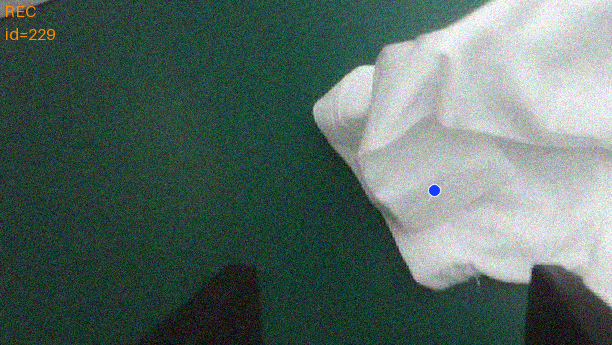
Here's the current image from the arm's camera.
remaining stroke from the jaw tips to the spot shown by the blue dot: 12cm.
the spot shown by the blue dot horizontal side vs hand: Right.
